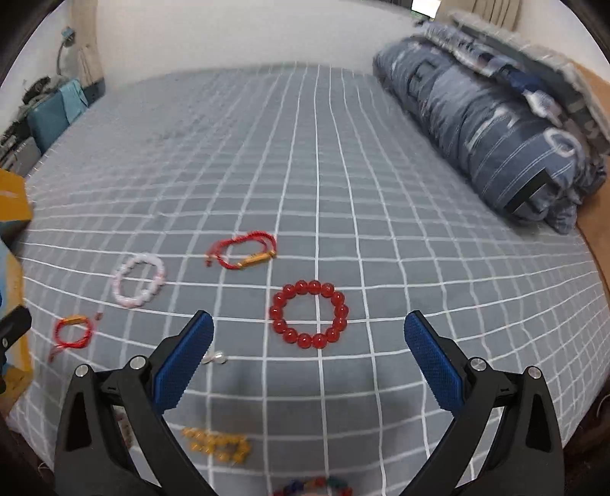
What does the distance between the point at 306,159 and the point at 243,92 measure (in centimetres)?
48.4

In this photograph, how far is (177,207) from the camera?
0.293 metres

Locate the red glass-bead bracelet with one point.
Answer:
(309, 314)

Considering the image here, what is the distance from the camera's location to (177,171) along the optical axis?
35.2 centimetres

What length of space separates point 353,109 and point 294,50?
48.2 cm

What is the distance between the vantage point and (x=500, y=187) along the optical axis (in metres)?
0.333

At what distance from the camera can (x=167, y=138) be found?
440mm

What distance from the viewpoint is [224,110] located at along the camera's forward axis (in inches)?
21.74

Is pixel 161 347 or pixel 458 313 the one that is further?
pixel 458 313

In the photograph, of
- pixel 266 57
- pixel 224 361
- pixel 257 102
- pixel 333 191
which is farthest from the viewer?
pixel 266 57

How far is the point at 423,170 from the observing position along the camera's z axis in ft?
1.453

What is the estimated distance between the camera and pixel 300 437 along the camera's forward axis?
0.145 meters

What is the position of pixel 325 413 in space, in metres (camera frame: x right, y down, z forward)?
(0.011, 0.137, 0.160)

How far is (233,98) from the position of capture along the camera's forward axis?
61.1 cm

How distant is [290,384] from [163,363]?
0.138 meters

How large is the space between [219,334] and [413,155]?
529 mm

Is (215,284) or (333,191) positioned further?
(333,191)

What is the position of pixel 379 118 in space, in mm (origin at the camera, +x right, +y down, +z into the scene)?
(201, -386, 605)
